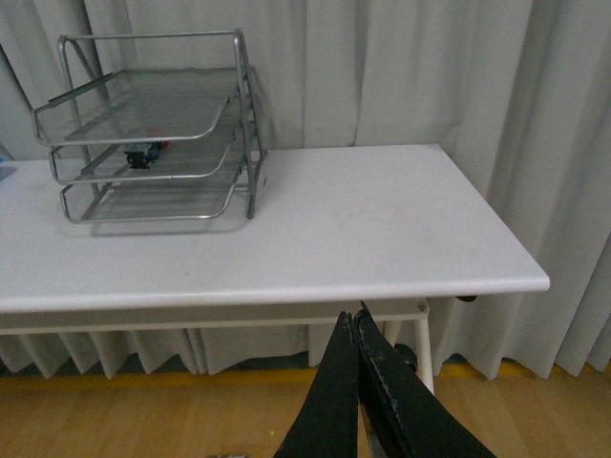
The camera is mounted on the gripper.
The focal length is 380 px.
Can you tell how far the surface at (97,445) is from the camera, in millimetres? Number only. 1002
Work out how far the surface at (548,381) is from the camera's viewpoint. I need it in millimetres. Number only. 1152
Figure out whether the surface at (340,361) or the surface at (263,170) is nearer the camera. surface at (340,361)
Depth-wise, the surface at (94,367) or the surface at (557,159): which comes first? surface at (557,159)
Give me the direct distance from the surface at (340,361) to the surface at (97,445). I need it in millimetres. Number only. 1206
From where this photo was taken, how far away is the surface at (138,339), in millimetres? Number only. 1066
